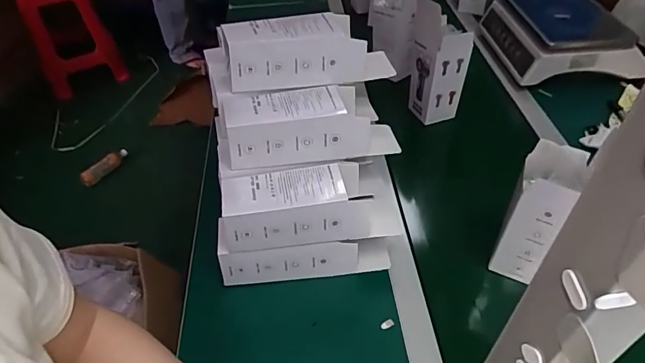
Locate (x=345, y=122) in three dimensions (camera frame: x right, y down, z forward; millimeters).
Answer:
(31, -79, 591)

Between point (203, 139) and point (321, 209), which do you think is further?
point (203, 139)

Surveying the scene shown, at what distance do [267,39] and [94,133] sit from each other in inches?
71.91

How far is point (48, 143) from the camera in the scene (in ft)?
6.703

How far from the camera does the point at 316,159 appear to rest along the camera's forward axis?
61.4cm

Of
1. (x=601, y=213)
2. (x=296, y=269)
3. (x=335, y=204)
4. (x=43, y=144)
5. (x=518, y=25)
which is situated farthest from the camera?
(x=43, y=144)

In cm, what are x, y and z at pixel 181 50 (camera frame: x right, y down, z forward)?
(-76.6, -70.6, 237.0)

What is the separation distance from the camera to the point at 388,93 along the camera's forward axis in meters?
1.093

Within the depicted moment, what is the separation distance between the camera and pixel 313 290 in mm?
661

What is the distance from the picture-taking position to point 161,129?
2.120m

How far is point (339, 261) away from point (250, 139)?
215mm

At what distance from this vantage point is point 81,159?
2.007 m

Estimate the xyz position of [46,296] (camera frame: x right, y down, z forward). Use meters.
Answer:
(-0.200, 0.083, 0.316)

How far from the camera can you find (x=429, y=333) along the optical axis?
2.150 feet

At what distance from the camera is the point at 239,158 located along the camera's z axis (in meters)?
0.587

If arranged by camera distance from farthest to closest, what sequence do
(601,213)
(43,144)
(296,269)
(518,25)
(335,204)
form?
1. (43,144)
2. (518,25)
3. (296,269)
4. (335,204)
5. (601,213)

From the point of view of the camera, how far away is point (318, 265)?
628 mm

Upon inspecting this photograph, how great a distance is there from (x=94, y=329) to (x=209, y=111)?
5.920ft

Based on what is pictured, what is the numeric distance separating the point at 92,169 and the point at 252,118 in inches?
60.31

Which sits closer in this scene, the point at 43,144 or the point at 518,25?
the point at 518,25

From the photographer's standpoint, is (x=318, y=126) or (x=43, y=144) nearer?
(x=318, y=126)

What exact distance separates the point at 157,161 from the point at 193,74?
533mm

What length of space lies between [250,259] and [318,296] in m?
0.128
